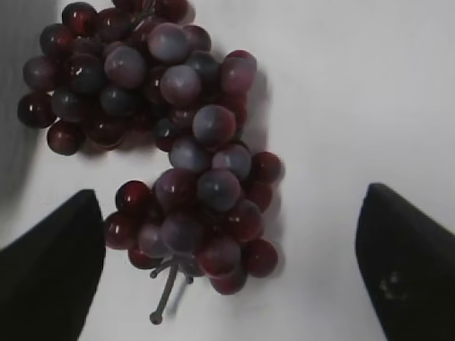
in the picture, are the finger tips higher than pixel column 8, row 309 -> Yes.
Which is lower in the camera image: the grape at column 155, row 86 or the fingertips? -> The fingertips are lower in the camera image.
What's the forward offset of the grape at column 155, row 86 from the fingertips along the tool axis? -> That'd be 3.8 in.
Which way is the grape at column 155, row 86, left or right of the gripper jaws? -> Should be left.
